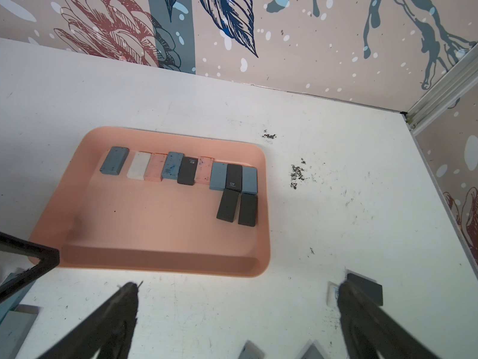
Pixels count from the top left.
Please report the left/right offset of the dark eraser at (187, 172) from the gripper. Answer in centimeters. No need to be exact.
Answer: For the dark eraser at (187, 172): 8 cm left.
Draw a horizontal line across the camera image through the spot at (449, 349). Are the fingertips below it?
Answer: No.
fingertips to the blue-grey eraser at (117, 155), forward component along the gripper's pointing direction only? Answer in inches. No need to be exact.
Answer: It's 9 in.
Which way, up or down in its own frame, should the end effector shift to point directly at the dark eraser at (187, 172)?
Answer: To aim directly at the dark eraser at (187, 172), the end effector must shift, in its own frame, down.
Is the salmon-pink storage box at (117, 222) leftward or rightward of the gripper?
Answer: That's left.
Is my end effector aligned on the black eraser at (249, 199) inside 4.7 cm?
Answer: no
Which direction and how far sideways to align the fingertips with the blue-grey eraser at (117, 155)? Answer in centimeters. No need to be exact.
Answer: Close to 19 cm left.
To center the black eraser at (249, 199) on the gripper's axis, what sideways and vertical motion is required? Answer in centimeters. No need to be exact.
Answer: To line the gripper up with the black eraser at (249, 199) in its own frame, it should move 1 cm right and 8 cm down.
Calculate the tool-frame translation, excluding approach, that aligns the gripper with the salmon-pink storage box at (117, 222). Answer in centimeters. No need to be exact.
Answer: Move the gripper 17 cm left and 9 cm down.
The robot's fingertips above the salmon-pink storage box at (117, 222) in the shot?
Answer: No.
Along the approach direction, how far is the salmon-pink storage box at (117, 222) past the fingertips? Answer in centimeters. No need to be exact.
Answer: The salmon-pink storage box at (117, 222): 16 cm.
